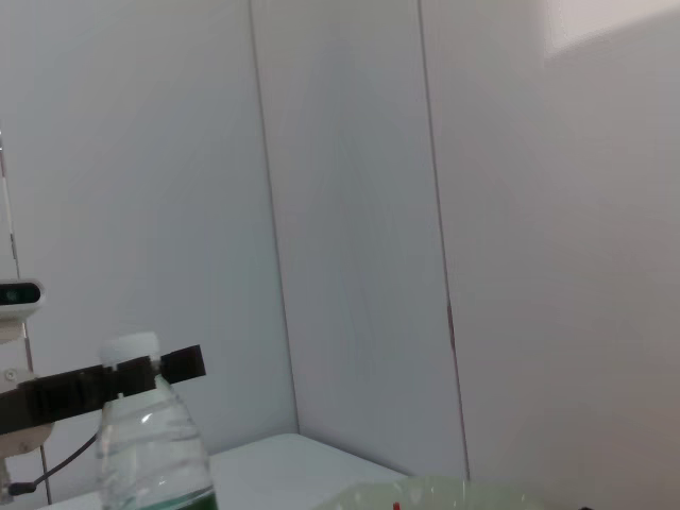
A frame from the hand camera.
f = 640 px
Tell me the distance from the viewpoint to the point at <403, 371>. Answer in centimeters. Round it.
Answer: around 78 cm
Hey, which is nearer the camera, the point at <524, 86> or the point at <305, 343>?
Answer: the point at <524, 86>
The point at <5, 196> is it farther from camera than the point at <197, 329>?
Answer: no
Work out how far the point at <489, 333> is from the camera's viewpoint. Answer in centimeters. Round it.
Answer: around 65 cm
dist the point at <133, 326> to the point at <5, 196>? Answer in centimeters. Round it.
Answer: around 24 cm
